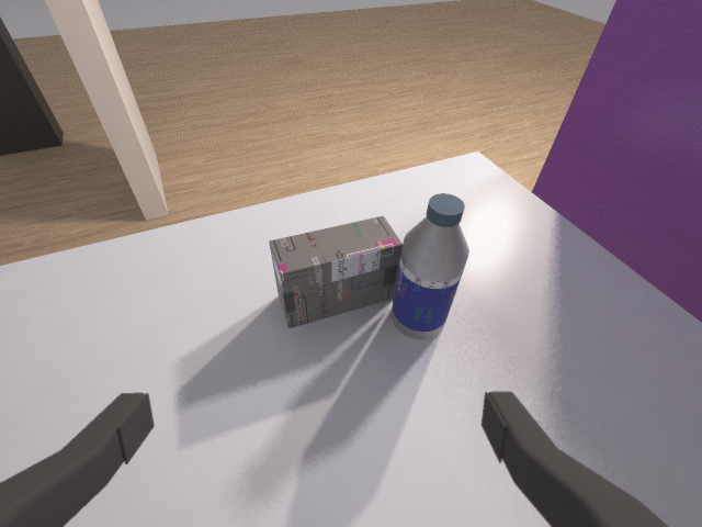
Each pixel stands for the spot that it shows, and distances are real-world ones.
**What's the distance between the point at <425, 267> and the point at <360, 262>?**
73 millimetres

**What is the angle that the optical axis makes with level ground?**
46°

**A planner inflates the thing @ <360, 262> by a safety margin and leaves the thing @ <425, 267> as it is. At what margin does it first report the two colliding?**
5 millimetres

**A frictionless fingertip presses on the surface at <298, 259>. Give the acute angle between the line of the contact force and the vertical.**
0°

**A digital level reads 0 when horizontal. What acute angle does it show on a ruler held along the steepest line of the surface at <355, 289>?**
90°

